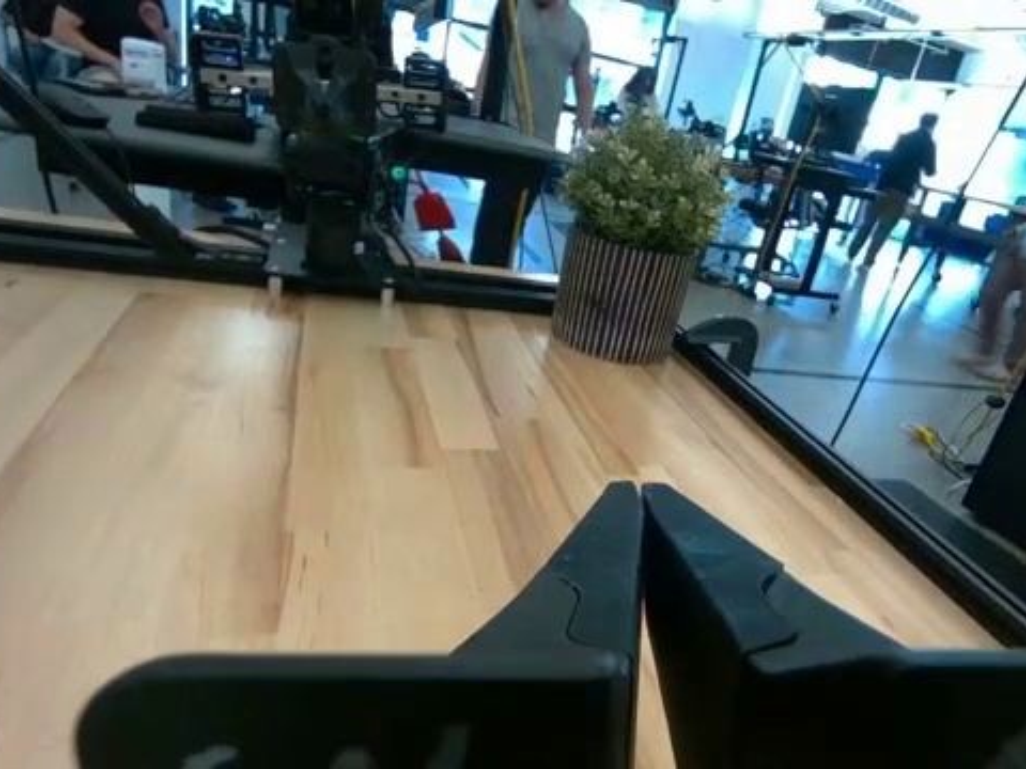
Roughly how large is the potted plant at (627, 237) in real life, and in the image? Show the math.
Actual span ≈ 22.5 cm
Edges: (582, 348), (671, 131)
Span in the image = sqrt((671 - 582)^2 + (348 - 131)^2) = 235 px
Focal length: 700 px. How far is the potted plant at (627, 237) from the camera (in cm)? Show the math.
Depth = focal length * actual span / span in the image = 700 * 22.5 / 235 = 67.0 cm
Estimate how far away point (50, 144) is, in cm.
58.1
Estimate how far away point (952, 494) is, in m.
2.742
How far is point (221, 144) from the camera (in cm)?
100.3
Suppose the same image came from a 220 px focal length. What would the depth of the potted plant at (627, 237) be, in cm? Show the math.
Depth = focal length * actual span / span in the image = 220 * 22.5 / 235 = 21.1 cm
